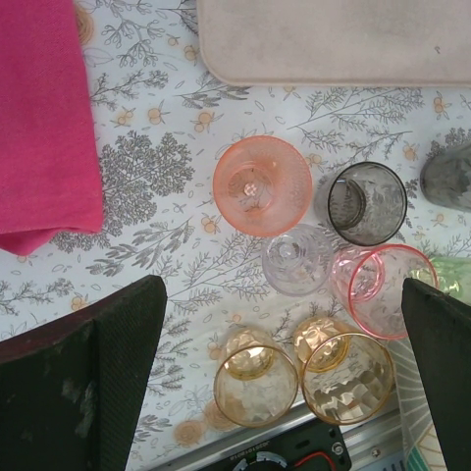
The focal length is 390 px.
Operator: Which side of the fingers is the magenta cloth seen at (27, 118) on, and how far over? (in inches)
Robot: 8.6in to the left, more or less.
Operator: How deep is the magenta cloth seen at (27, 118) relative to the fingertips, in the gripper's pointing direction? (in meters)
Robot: It's 0.201m.
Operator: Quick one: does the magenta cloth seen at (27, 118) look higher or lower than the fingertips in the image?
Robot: In the image, the magenta cloth seen at (27, 118) appears higher than the fingertips.
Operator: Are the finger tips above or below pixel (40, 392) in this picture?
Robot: The finger tips appear above pixel (40, 392) in the picture.
